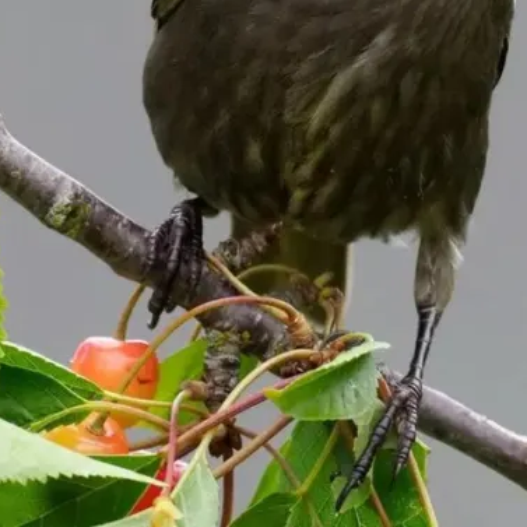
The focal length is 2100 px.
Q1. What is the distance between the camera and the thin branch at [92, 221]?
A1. 19.4 inches

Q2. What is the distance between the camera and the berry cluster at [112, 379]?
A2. 17.6 inches

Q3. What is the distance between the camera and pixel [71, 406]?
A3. 15.3 inches

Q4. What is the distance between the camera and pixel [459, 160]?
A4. 23.0 inches

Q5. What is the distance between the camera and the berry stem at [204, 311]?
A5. 16.9 inches

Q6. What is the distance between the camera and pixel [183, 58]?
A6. 22.9 inches

